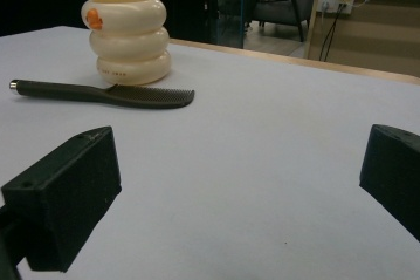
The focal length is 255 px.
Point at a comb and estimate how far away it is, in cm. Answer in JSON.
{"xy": [103, 95], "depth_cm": 30.0}
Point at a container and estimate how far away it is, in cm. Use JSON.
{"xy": [130, 40], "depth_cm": 30.8}
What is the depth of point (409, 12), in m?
1.138
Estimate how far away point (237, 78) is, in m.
0.365
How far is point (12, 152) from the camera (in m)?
0.228
